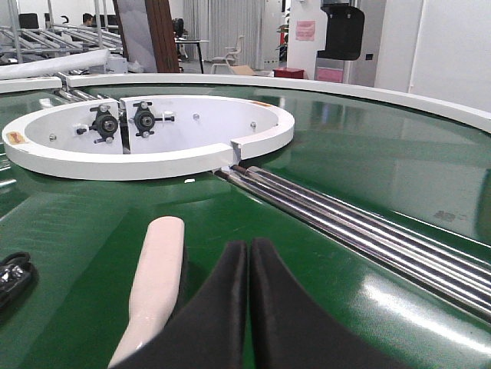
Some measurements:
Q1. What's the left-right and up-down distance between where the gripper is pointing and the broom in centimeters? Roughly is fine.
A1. left: 7, then down: 12

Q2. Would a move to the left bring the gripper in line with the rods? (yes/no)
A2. no

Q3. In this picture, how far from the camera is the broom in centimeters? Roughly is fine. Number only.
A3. 32

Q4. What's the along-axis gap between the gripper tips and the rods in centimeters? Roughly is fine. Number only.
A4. 34

